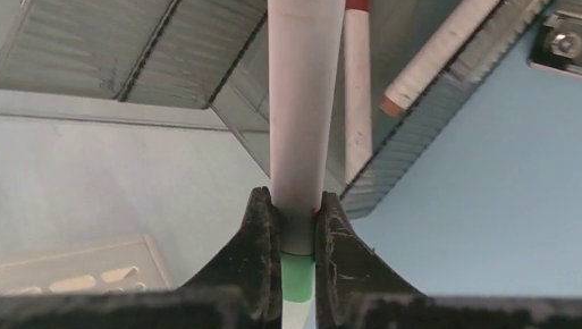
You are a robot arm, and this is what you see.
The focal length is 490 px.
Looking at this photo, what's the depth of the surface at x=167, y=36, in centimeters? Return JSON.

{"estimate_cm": 19}

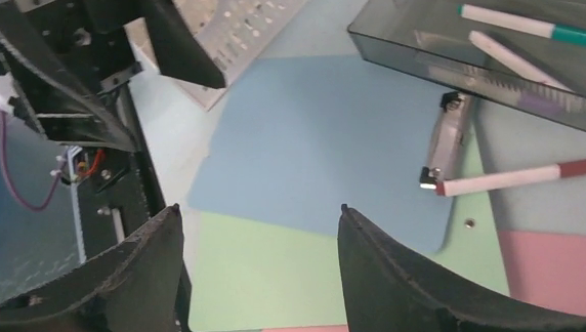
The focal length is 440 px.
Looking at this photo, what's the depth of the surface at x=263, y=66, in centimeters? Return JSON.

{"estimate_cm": 58}

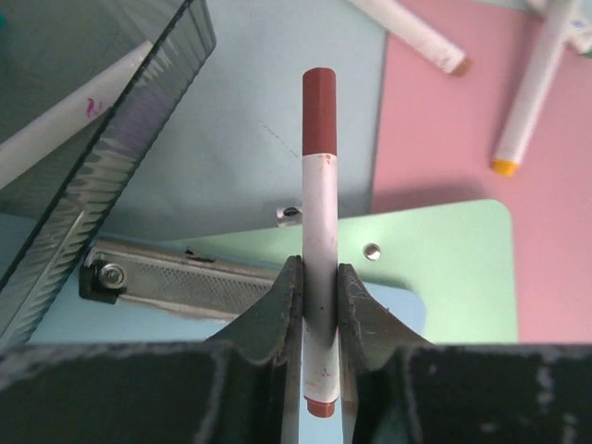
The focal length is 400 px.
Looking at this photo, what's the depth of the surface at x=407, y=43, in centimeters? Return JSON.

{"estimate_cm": 19}

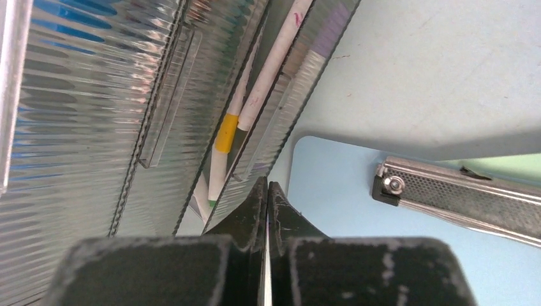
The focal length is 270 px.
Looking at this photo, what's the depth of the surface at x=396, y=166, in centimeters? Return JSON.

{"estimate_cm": 16}

